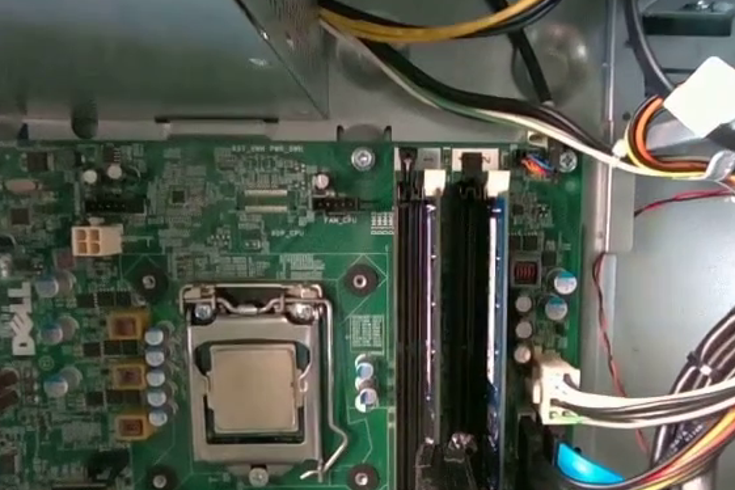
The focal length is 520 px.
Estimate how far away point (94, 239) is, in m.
0.17
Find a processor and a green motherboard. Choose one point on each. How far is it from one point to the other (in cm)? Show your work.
Processor: at (253, 389), depth ~ 18.5 cm
Green motherboard: at (241, 222), depth ~ 18.5 cm
Offset in the image plane ~ 6.0 cm
Depth offset = 18.5 - 18.5 = 0.0 cm
Distance = sqrt(offset in the image plane**2 + depth offset**2) = sqrt(6.0**2 + 0.0**2) = 6.0 cm
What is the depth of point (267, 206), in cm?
18.5
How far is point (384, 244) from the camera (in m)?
0.19
